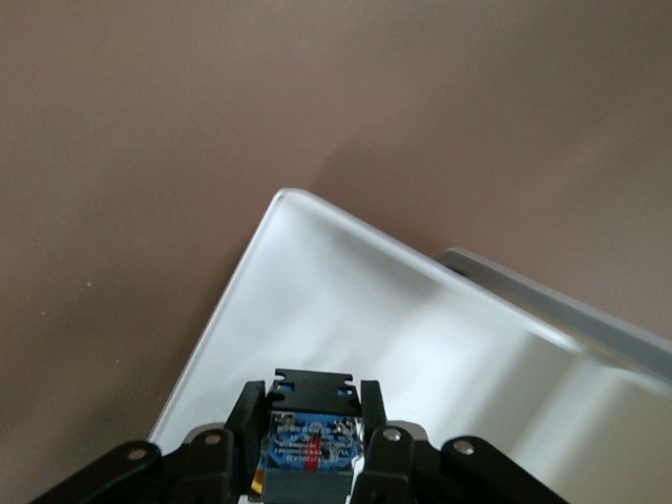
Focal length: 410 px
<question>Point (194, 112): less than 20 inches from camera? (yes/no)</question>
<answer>Yes</answer>
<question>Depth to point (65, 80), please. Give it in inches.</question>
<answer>About 9.1 inches</answer>
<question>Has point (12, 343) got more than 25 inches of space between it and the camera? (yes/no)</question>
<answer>No</answer>
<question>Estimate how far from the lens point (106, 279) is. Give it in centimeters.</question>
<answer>About 26.6 centimeters</answer>
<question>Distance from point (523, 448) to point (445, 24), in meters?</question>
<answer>About 0.298 meters</answer>
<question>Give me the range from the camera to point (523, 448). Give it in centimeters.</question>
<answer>About 28.7 centimeters</answer>
